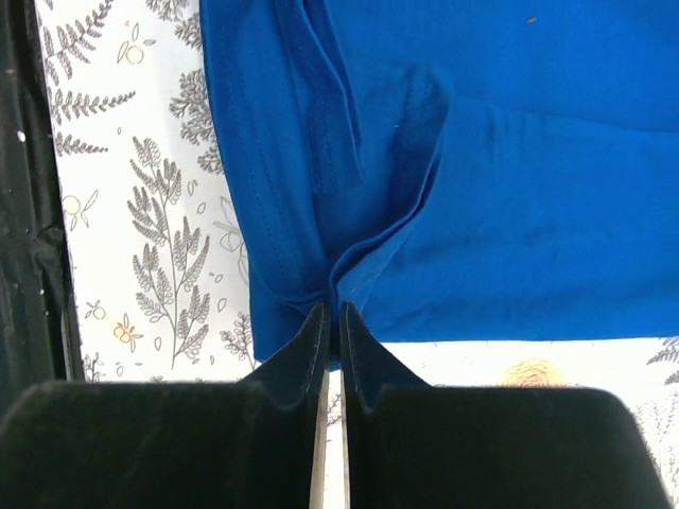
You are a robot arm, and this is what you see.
Question: Depth reading at the surface at 35,59?
Answer: The camera is 17.9 centimeters from the surface at 35,59.

Question: please estimate depth for the surface at 99,102
Answer: About 18.3 centimeters.

Question: need distance the surface at 490,115 to the surface at 99,102
Answer: Around 18.0 centimeters.

Question: How far away from the viewer does the surface at 490,115 sit?
Answer: Depth: 19.9 centimeters.

Question: Along the viewing direction, how far away is the surface at 381,276?
Answer: Estimated at 19.6 centimeters.

Question: Camera-to-surface at 605,301 range?
Answer: Approximately 22.5 centimeters.

Question: Estimate the distance between the camera and the surface at 560,203.
Answer: The surface at 560,203 sits about 21.1 centimeters away.

